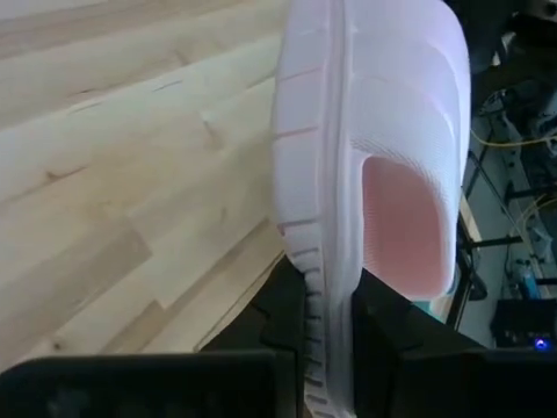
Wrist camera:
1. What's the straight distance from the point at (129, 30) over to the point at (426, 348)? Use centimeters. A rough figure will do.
38 cm
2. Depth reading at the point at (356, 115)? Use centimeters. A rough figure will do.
9 cm
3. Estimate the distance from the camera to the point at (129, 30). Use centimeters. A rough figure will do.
34 cm
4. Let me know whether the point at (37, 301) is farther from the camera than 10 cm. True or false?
True
